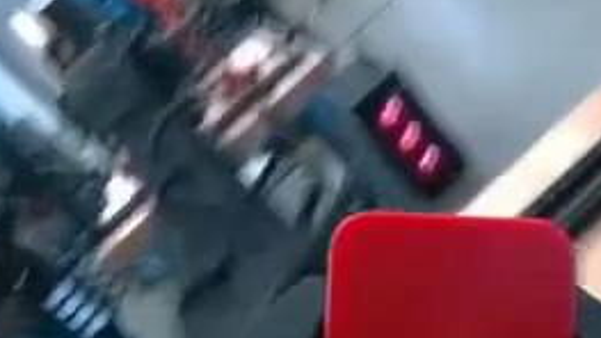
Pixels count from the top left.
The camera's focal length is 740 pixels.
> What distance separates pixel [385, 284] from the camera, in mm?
approx. 83 mm
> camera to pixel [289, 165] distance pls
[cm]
approx. 306.3 cm
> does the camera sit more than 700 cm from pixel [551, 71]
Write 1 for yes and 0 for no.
0
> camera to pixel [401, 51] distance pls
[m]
approx. 4.413 m
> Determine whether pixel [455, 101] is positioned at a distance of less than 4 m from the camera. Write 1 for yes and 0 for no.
1
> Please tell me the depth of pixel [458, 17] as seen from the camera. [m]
approx. 4.178 m
